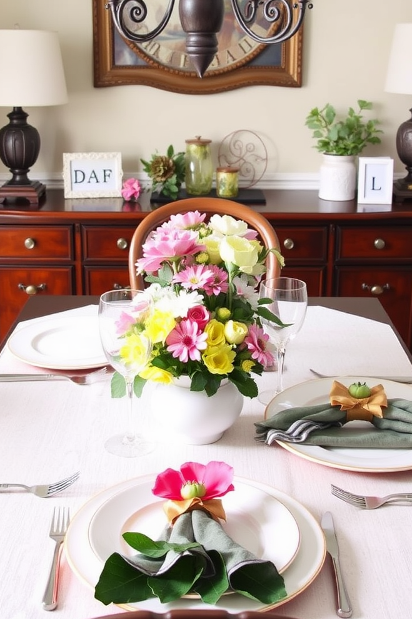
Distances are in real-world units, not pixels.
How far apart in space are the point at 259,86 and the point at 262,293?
2.16m

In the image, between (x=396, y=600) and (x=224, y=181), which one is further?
(x=224, y=181)

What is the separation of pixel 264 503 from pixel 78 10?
2.69 m

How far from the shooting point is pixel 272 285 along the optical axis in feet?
5.14

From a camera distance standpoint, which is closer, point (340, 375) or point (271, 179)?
point (340, 375)

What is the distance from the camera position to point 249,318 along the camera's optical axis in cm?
140

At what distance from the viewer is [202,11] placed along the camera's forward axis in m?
1.31

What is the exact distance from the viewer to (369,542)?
3.93 ft

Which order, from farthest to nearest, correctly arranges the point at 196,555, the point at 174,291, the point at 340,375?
the point at 340,375 → the point at 174,291 → the point at 196,555

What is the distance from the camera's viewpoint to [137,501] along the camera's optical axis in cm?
126

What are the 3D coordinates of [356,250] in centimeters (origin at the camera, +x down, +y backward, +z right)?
(-21, -324, 54)

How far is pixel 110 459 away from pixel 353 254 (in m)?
1.98

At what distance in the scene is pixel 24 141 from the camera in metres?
3.31

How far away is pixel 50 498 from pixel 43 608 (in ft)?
0.91

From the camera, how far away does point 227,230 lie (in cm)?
145

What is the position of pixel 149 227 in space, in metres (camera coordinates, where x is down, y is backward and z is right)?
(-0.22, -2.39, -0.15)

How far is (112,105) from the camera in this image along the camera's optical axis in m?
3.56

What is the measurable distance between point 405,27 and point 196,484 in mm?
2501

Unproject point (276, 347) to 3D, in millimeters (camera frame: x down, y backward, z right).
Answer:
(65, -1579, 122)

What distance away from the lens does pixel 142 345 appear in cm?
135

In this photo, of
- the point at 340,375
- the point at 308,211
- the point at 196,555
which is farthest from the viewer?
the point at 308,211

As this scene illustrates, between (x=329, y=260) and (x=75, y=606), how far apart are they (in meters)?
2.32

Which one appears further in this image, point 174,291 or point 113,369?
point 113,369
